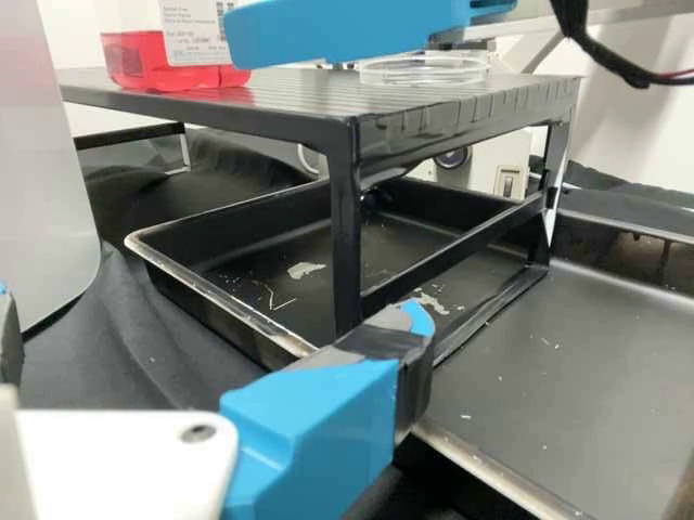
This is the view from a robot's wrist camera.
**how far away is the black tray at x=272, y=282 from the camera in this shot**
about 0.394 m

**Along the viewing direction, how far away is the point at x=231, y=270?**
about 0.414 m

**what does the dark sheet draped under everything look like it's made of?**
Black fabric

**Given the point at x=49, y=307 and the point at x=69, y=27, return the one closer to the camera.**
the point at x=49, y=307

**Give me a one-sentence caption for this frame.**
A blue-tipped gripper holds the leg of a black metal stand on a cluttered lab bench.

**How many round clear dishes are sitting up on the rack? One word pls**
One

